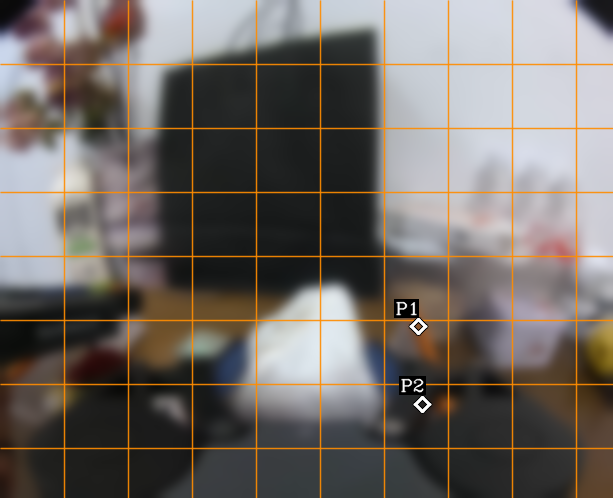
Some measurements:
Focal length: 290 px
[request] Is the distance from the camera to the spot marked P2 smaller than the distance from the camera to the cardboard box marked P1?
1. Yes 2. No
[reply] 1
